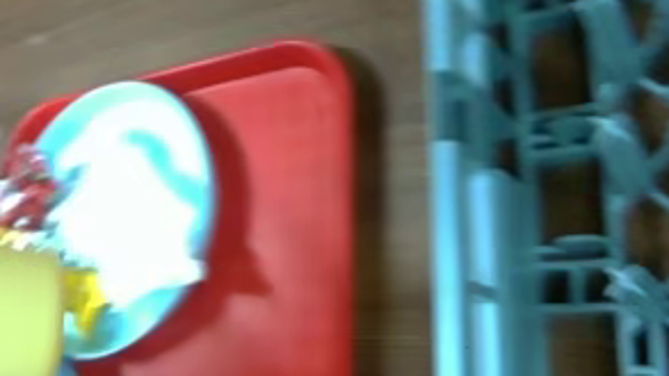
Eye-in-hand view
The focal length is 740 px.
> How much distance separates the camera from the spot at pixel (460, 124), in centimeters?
The camera is 29.9 cm from the spot at pixel (460, 124).
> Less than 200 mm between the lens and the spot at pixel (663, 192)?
no
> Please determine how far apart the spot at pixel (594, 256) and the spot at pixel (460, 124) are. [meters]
Just about 0.095 m.
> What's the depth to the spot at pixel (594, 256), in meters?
It's 0.340 m away.
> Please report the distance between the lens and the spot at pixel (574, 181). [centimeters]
Close to 35.5 cm.
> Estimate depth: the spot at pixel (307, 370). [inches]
Maybe 15.8 in.
